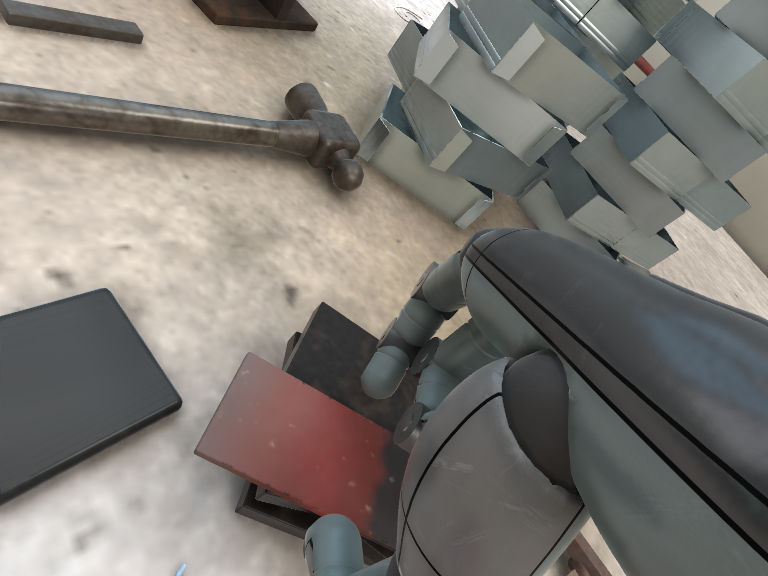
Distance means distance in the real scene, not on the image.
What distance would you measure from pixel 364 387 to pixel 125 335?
0.369 ft

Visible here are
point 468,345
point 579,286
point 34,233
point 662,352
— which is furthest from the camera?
point 34,233

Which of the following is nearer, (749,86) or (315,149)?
(315,149)

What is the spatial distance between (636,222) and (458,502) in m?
0.561

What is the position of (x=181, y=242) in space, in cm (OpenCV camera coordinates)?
(-11.8, -2.6, 27.5)

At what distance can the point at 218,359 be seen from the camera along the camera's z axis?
24.6 cm

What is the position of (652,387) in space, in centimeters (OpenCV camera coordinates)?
(3.8, 1.4, 6.7)

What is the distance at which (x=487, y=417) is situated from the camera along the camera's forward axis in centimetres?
8.6

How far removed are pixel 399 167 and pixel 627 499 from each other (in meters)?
0.417

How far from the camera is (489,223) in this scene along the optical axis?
540 mm

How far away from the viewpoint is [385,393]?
0.661 feet

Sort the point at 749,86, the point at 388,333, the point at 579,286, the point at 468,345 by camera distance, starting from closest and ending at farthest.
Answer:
1. the point at 579,286
2. the point at 468,345
3. the point at 388,333
4. the point at 749,86

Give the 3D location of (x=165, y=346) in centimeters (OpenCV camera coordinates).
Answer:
(-10.8, 2.9, 23.3)

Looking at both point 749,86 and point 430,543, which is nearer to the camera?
point 430,543

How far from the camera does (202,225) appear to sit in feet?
0.955

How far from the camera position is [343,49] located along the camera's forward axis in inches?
22.86

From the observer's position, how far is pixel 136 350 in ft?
0.704

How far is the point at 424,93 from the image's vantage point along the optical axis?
1.433ft

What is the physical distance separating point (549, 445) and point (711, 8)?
2104 millimetres

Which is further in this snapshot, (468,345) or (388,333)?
(388,333)

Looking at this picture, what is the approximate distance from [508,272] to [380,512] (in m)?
0.132

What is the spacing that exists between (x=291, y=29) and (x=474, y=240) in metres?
0.480

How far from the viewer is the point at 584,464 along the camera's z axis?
0.072 metres
